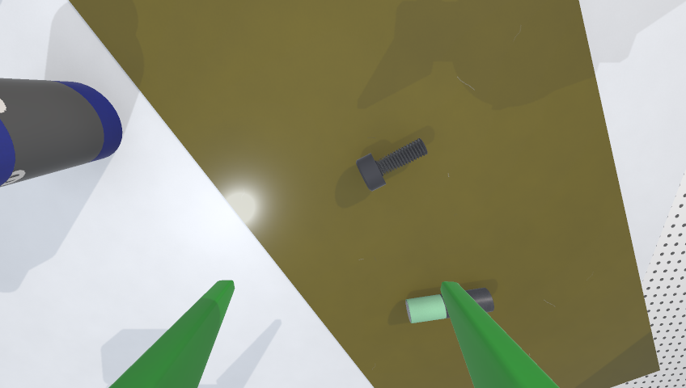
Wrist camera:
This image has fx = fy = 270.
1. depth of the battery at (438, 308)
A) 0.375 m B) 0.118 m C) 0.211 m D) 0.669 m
C) 0.211 m
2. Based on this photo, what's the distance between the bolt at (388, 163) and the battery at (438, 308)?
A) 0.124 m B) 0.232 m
A) 0.124 m
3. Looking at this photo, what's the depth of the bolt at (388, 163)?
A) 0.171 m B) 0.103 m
A) 0.171 m
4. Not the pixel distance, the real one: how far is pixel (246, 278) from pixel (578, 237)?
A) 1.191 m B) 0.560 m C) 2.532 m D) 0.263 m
D) 0.263 m
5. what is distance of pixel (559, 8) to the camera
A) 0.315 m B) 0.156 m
B) 0.156 m
